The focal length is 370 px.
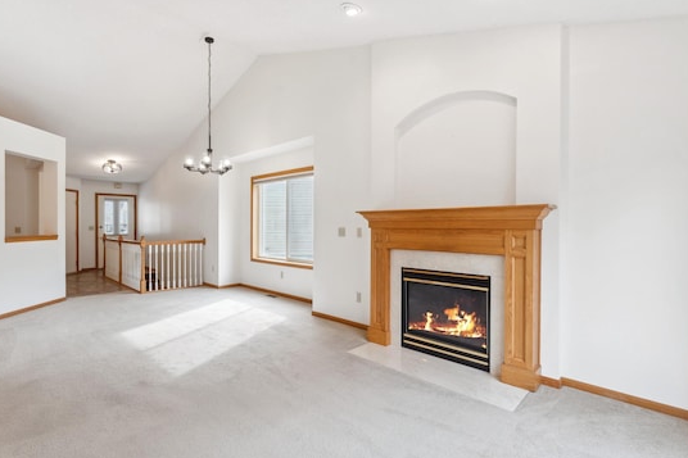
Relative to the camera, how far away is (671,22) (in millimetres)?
2576

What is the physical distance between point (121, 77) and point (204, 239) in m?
3.07

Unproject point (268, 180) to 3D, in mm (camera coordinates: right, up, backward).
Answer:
(-1316, 851, -6469)

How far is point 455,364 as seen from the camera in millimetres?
3348

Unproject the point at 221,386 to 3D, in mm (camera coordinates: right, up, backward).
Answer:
(-932, -1196, -2814)

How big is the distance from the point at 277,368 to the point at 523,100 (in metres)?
3.01

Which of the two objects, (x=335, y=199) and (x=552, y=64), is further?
(x=335, y=199)

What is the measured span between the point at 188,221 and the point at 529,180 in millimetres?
6768

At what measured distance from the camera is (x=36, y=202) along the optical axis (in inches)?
285

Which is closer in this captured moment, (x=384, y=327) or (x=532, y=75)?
(x=532, y=75)

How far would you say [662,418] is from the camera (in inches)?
98.9

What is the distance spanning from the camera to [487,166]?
3.38m

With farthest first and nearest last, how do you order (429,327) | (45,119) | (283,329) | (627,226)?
(45,119)
(283,329)
(429,327)
(627,226)

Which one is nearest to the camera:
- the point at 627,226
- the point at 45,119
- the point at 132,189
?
the point at 627,226

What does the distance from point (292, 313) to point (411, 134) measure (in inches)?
111

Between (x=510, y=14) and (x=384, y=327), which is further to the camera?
(x=384, y=327)

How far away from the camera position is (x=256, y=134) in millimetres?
5944

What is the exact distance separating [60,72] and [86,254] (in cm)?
564

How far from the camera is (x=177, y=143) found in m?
7.83

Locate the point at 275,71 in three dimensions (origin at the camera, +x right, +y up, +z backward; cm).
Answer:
(-104, 237, -557)

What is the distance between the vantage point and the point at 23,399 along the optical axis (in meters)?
2.58

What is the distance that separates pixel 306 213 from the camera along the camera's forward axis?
19.5 feet

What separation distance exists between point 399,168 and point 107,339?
3.59m
